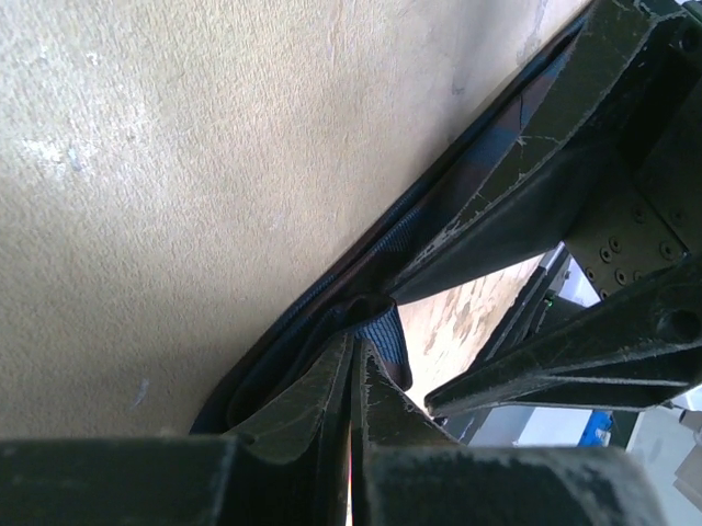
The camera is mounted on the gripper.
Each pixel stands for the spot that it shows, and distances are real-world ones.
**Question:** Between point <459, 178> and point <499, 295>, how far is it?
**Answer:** roughly 0.21m

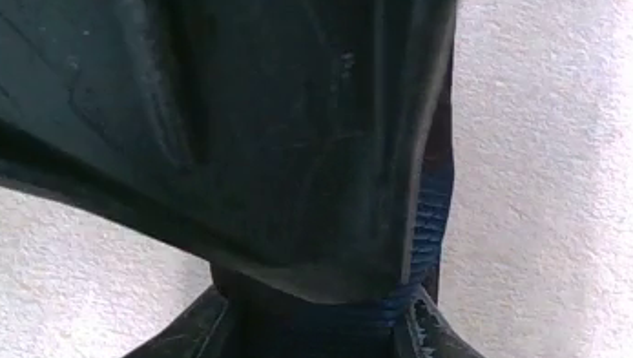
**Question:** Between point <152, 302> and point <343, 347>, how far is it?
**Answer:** roughly 0.06m

